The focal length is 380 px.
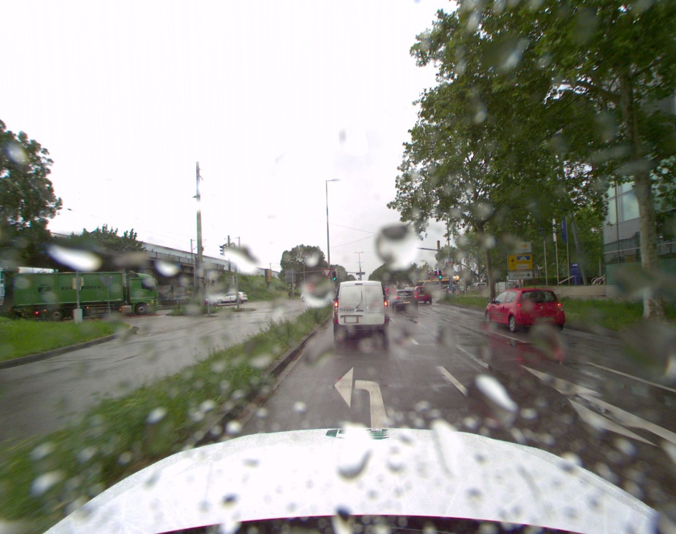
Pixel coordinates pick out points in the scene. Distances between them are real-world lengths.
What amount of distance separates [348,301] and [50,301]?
3001 cm

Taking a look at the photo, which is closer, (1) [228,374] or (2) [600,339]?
(1) [228,374]

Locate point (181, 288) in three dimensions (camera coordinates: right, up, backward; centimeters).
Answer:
(-2581, -363, -6394)

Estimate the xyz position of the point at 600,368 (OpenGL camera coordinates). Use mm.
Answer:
(4714, -1801, -6546)

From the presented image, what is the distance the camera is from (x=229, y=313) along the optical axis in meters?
31.8

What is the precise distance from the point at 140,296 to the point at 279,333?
2880 centimetres

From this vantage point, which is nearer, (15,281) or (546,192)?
(15,281)

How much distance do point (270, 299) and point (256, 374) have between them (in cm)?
6897

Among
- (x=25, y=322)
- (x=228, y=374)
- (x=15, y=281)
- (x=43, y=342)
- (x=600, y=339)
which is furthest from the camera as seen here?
(x=25, y=322)

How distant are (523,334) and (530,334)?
0.59 ft

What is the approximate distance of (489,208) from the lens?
24.9 meters

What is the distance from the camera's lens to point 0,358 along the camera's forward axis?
1080cm

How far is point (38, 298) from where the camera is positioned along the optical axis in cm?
3017

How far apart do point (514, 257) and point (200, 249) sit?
24.9 metres

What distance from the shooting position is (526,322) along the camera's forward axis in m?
11.6

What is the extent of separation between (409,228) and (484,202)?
6.52 metres

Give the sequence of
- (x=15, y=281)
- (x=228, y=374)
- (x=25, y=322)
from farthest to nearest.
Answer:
1. (x=25, y=322)
2. (x=15, y=281)
3. (x=228, y=374)

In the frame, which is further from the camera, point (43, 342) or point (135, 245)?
point (135, 245)

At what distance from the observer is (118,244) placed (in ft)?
239

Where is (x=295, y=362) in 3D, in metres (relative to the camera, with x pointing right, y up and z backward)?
(-0.89, -2.02, -8.03)

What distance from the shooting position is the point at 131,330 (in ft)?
65.3

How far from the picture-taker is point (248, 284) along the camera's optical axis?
74.7 metres

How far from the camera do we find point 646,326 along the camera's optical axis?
1069cm
